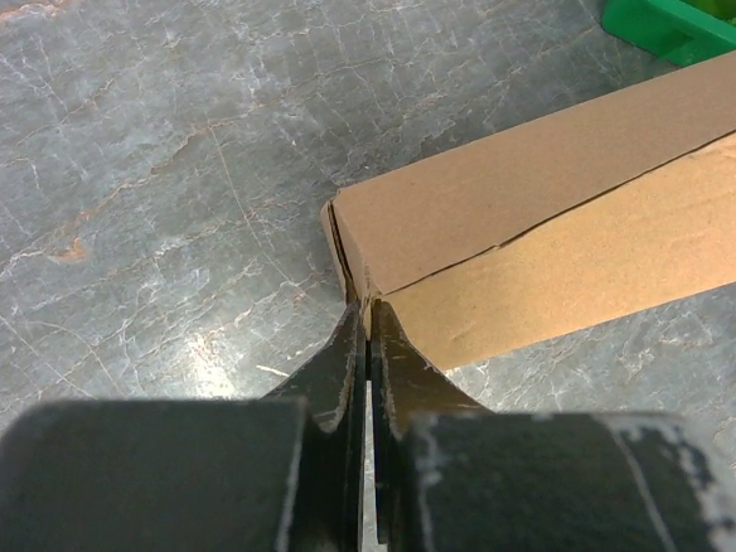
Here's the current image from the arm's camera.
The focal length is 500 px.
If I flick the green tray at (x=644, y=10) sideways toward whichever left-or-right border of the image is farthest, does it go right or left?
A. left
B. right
A.
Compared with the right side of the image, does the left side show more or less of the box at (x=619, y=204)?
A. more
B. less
B.
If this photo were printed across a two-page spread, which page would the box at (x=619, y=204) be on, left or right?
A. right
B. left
A.
